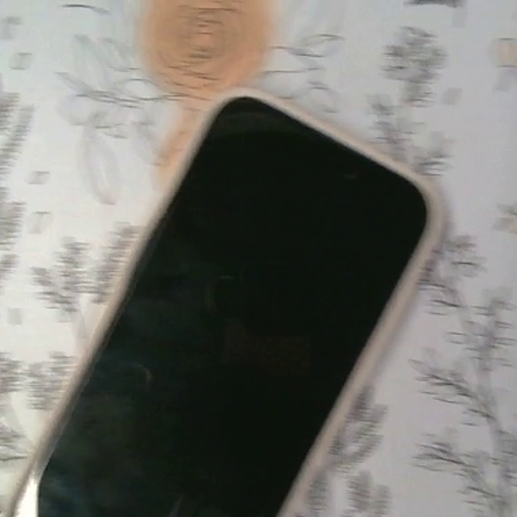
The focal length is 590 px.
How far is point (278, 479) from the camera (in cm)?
18.0
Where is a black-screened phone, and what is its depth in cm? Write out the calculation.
Location: (231, 361)
Edge pixels: (107, 308), (338, 425)
Span in the image = sqrt((338 - 107)^2 + (425 - 308)^2) = 259 px
Real span ≈ 7.9 cm
Depth = focal length * real span / span in the image = 590 * 7.9 / 259 = 18.0 cm
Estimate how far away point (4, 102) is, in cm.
17.2
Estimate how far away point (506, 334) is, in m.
0.181
